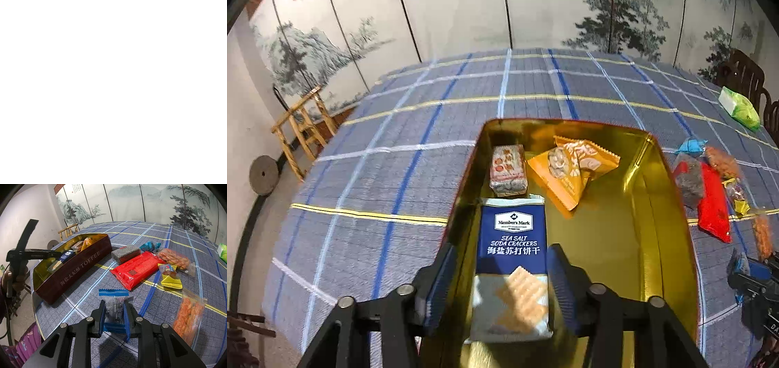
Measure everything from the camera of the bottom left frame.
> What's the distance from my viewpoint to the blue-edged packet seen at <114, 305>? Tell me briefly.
Estimated at 107 millimetres.
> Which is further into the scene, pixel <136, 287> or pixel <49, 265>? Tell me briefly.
pixel <49, 265>
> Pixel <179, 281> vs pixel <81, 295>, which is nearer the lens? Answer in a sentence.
Pixel <179, 281> is in front.
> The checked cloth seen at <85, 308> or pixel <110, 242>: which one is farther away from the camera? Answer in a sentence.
Pixel <110, 242> is further away.
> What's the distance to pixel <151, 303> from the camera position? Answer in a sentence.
I'd estimate 123 millimetres.
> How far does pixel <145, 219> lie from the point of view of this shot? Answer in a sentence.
I'd estimate 843 millimetres.
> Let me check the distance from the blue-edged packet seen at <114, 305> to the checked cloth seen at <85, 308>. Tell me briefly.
Just about 62 millimetres.
